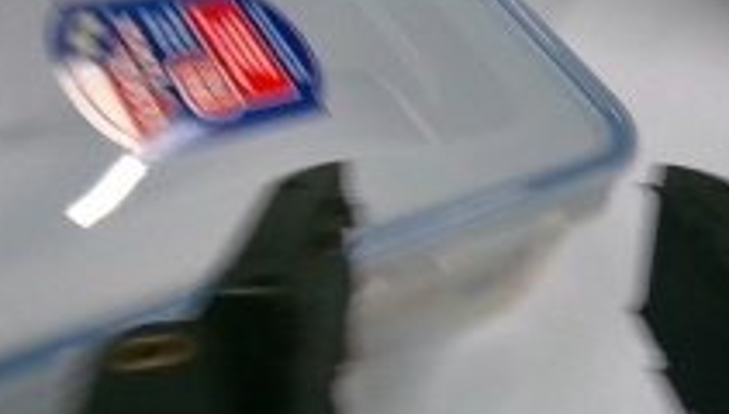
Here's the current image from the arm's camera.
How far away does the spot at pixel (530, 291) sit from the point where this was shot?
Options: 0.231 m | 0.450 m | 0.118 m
0.231 m

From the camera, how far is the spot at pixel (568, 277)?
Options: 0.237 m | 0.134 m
0.237 m

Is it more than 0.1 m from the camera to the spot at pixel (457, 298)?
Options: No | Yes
Yes

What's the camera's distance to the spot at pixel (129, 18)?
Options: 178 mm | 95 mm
178 mm

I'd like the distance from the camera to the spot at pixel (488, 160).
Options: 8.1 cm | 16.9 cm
16.9 cm

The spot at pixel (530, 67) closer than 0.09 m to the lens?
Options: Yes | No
No

